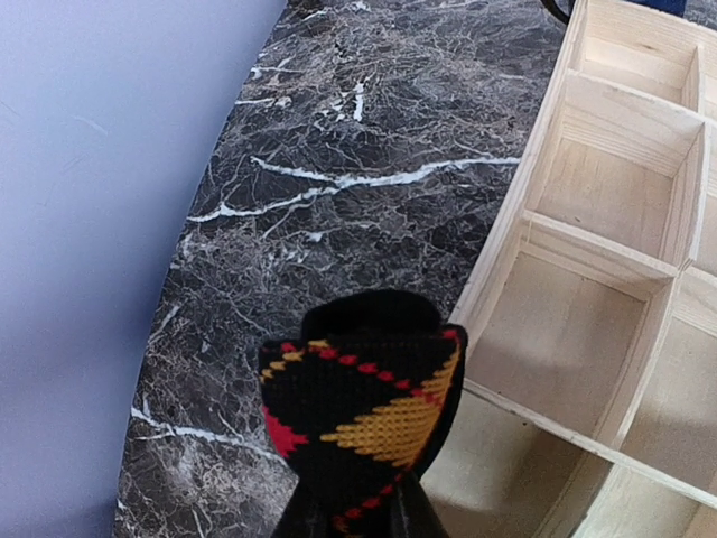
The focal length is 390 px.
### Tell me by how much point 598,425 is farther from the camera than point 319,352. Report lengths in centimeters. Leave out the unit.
6.9

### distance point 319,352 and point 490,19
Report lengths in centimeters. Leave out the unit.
29.6

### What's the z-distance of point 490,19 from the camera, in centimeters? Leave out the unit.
24.3

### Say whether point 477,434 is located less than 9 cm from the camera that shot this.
no

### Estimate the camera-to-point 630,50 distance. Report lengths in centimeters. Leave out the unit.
16.4

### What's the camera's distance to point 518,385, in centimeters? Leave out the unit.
16.2

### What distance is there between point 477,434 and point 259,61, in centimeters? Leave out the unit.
36.4

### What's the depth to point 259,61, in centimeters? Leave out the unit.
33.6

